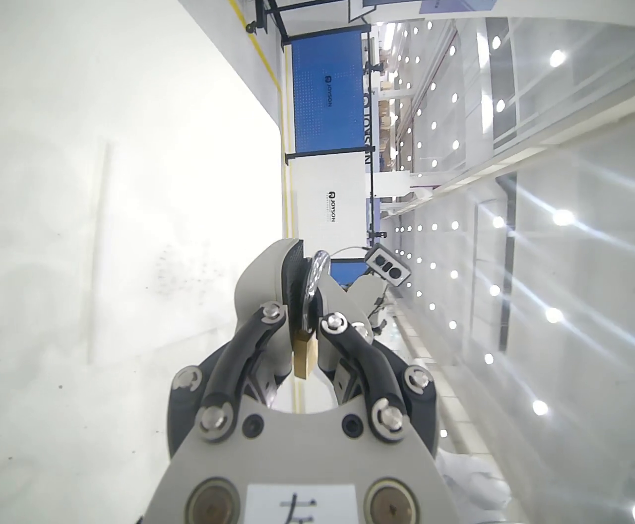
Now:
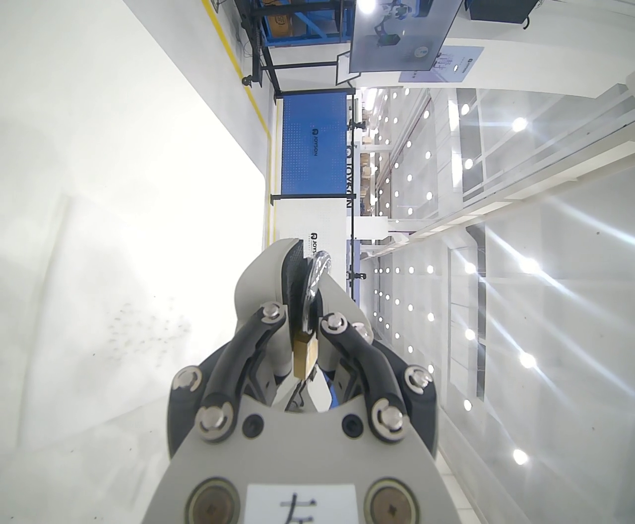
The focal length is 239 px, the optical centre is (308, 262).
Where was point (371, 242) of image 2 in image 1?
[391, 199]
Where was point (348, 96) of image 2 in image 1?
[363, 35]
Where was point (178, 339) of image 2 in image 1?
[215, 282]
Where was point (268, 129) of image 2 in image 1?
[277, 80]
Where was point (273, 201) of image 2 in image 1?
[287, 161]
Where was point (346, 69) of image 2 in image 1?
[359, 3]
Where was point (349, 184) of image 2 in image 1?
[367, 138]
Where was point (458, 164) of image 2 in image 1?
[489, 107]
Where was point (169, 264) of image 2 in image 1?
[200, 212]
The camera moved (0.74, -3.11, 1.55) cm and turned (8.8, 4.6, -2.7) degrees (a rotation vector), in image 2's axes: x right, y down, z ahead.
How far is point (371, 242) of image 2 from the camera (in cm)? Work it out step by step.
In image 1: (391, 199)
Lens distortion: small
Corrected for the turn = (391, 199) rotated by (-8.8, -4.6, 2.7) degrees = (370, 241)
Parallax in x = 370 − 371 = -1 px, too small to triangulate
Depth ≈ 729.3 cm
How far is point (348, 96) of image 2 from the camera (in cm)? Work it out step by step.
In image 1: (363, 35)
Lens distortion: too large to triangulate
Depth ≈ 321.0 cm
